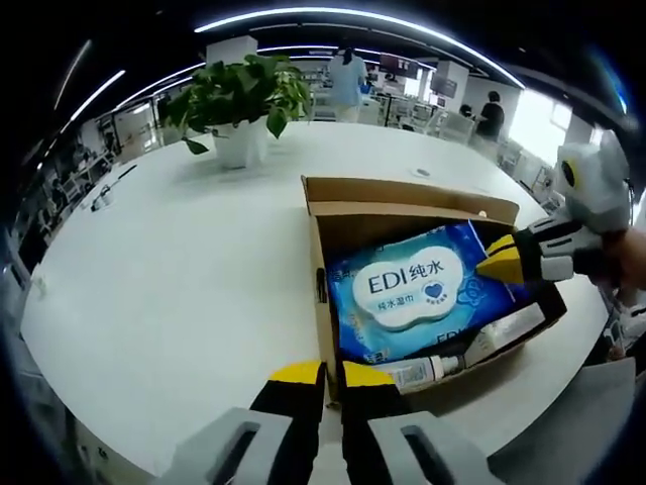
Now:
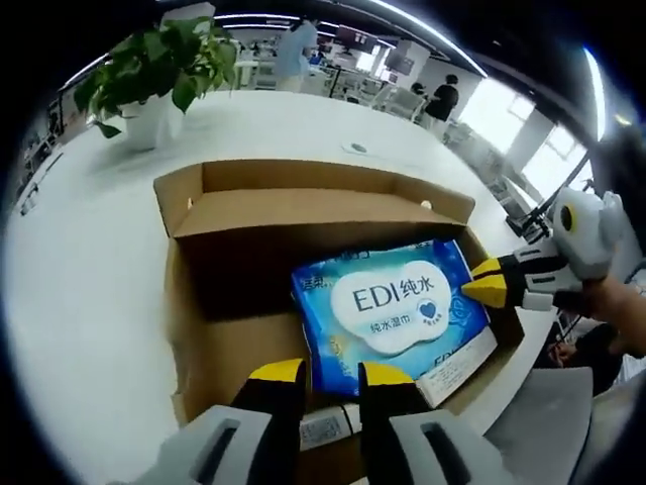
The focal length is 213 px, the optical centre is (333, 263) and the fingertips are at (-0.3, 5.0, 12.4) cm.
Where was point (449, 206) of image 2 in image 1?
[499, 212]
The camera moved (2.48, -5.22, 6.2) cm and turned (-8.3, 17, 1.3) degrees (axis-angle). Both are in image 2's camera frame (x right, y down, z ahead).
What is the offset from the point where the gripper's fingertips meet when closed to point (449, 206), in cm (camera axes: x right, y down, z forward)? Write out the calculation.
In image 1: (499, 212)
Lens distortion: too large to triangulate
Estimated depth ≈ 24.6 cm
Right of the camera ≈ 15.5 cm
Down from the camera ≈ -7.6 cm
Offset = (right, down, depth) - fingertips = (15.5, -7.6, 24.6) - (-0.3, 5.0, 12.4) = (15.8, -12.6, 12.2) cm
Between the fingers? no
